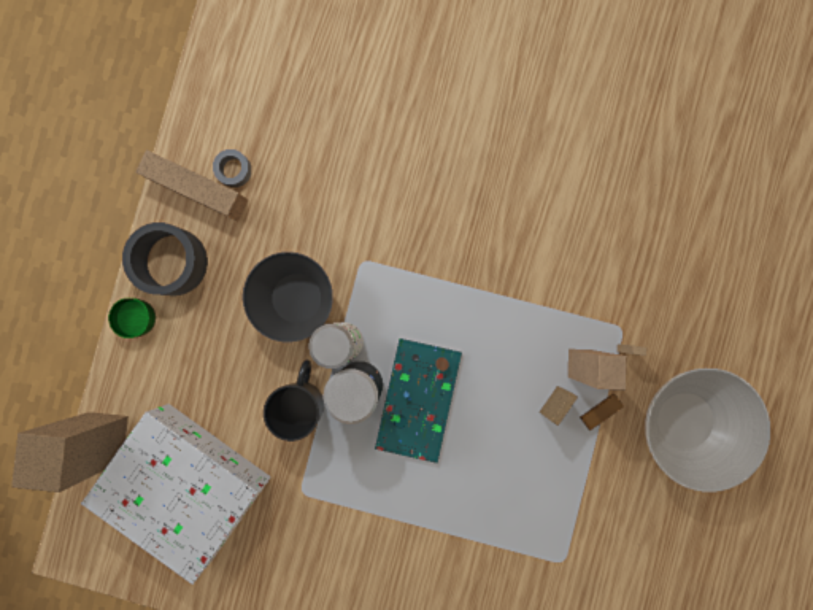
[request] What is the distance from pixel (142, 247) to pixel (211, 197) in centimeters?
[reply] 12.4 centimetres
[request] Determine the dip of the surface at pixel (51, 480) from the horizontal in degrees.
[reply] 1 deg
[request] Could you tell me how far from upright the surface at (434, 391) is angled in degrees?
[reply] 89 deg
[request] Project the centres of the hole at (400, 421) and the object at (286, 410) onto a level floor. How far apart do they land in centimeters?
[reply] 14.3 centimetres
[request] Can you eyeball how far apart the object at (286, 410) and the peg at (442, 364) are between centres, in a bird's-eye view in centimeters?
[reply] 20.8 centimetres
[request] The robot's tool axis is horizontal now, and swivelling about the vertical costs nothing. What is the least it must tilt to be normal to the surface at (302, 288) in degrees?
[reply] 90 deg
